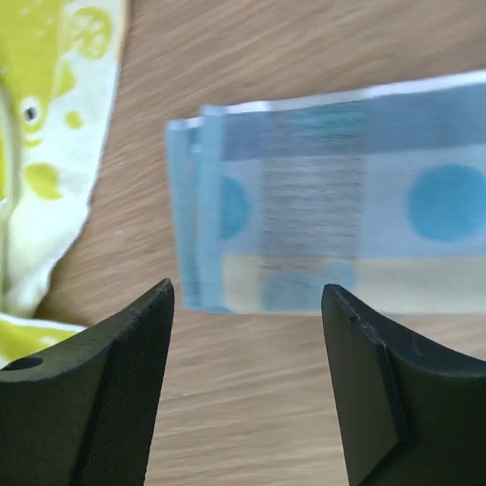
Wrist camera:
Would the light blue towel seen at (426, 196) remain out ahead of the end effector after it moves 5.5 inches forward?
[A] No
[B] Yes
[A] No
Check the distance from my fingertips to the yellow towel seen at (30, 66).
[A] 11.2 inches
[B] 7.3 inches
[A] 11.2 inches
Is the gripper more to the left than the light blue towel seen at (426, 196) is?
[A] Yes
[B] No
[A] Yes
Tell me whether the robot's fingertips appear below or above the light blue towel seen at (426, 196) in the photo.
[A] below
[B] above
[A] below
